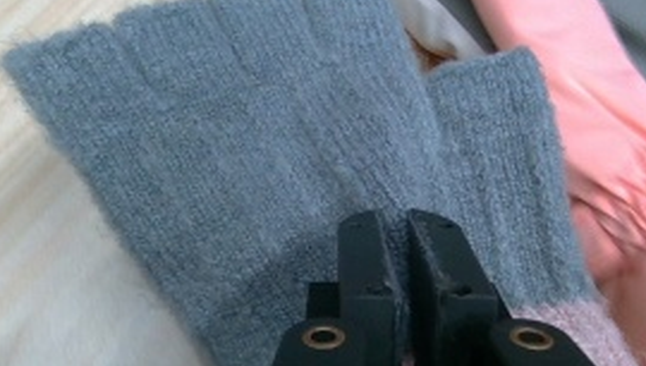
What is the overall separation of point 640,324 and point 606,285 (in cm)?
1.3

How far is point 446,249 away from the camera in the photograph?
0.295 feet

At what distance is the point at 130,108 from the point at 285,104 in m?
0.035

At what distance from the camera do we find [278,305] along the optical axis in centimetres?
11.6

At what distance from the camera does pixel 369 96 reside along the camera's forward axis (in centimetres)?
13.1

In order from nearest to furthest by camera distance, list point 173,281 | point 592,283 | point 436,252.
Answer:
1. point 436,252
2. point 173,281
3. point 592,283

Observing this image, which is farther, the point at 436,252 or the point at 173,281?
the point at 173,281

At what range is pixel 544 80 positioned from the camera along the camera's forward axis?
135mm

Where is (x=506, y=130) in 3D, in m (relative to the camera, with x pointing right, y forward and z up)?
(0.047, 0.133, 0.013)

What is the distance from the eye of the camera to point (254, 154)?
12.3 centimetres

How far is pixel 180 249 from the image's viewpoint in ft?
0.377

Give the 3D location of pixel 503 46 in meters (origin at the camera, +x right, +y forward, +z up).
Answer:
(0.055, 0.157, 0.041)

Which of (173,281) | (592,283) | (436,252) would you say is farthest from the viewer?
(592,283)

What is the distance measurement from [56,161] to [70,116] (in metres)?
0.061

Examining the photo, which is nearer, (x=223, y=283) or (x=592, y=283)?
(x=223, y=283)

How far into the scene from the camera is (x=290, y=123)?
0.418ft

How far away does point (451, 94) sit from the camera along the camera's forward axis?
5.35 inches

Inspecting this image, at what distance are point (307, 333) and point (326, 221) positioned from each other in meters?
0.052

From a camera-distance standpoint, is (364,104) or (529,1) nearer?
(364,104)

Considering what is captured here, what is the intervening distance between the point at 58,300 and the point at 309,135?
89mm

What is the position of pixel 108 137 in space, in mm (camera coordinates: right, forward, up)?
(-46, 117, 10)

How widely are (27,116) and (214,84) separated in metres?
0.084

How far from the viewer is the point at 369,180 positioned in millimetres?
123
